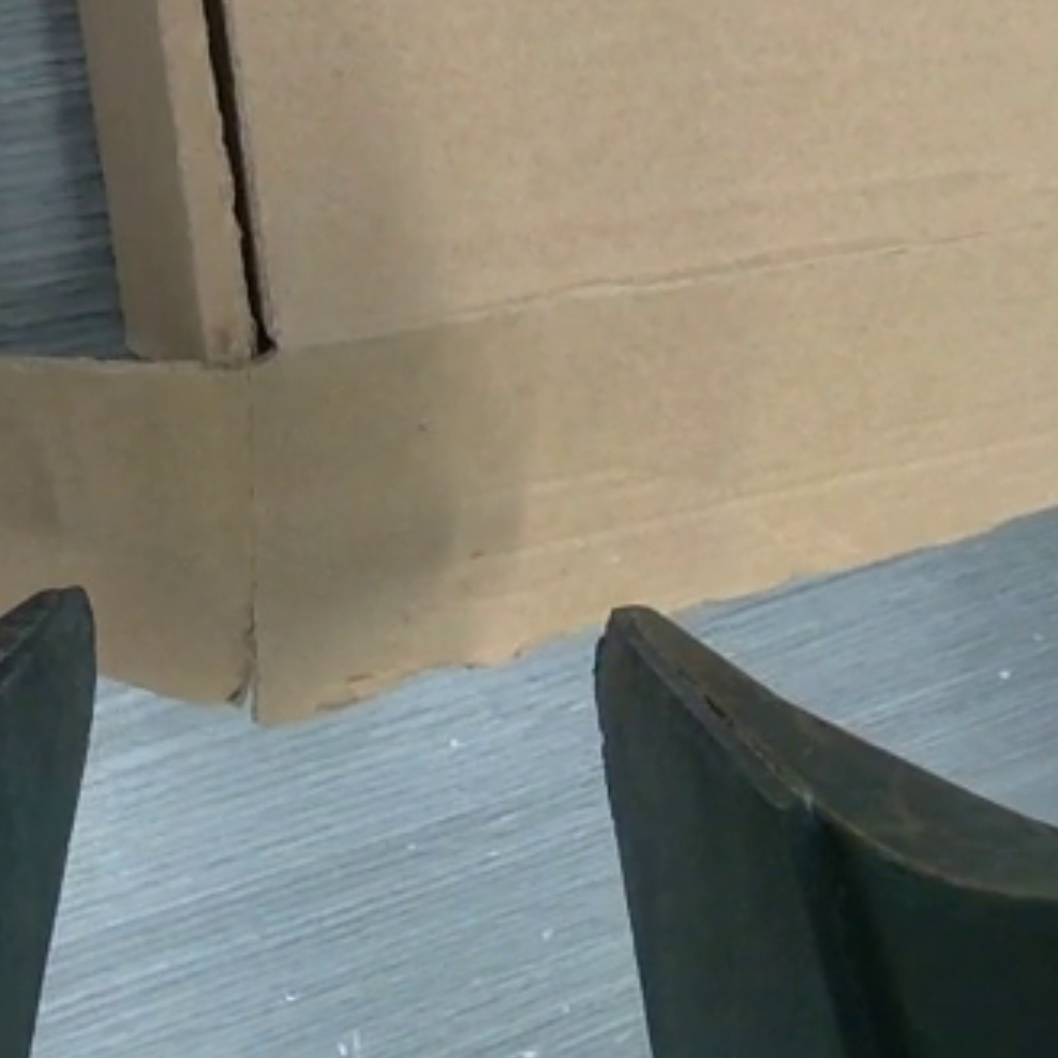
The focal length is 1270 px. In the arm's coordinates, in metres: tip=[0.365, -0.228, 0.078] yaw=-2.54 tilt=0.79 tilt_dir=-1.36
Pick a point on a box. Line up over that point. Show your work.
Box: pixel (712, 143)
Where the gripper would land: (305, 590)
Error right in the picture: about 0.049 m
Error up in the picture: about 0.056 m
Picture right, in the arm's axes = (cos(yaw), sin(yaw)) = (cos(-2.54), sin(-2.54)) = (-0.824, -0.566)
Picture up, in the arm's axes = (-sin(yaw), cos(yaw)) = (0.566, -0.824)
Move = error right * picture right + error up * picture up = 0.049 * (-0.824, -0.566) + 0.056 * (0.566, -0.824) = (-0.009, -0.074) m
New position = tip + move = (0.365, -0.228) + (-0.009, -0.074) = (0.356, -0.302) m
Distance to move = sqrt((-0.009)^2 + (-0.074)^2) = 0.075 m
Already lined up (within 0.02 m)? 0.075 >= 0.02, so no
